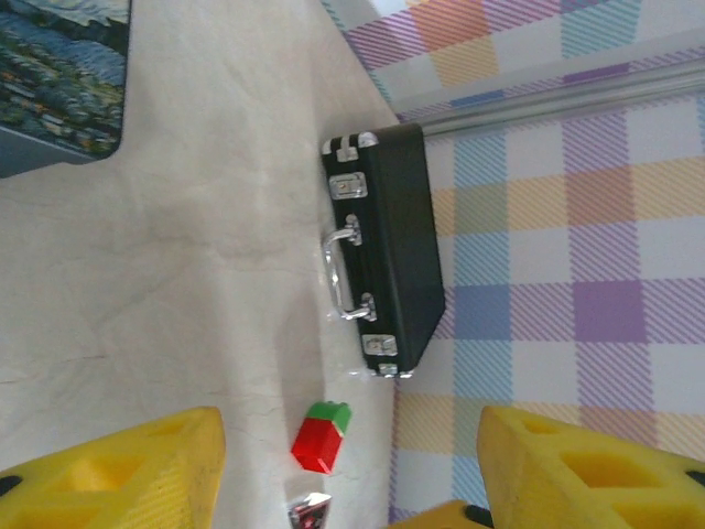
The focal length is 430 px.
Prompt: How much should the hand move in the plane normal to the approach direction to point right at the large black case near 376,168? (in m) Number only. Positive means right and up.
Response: 0.032, -0.037

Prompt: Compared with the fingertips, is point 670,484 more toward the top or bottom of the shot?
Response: bottom

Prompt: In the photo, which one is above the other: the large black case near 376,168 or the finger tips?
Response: the large black case near 376,168

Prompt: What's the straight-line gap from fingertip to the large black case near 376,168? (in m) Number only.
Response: 0.397

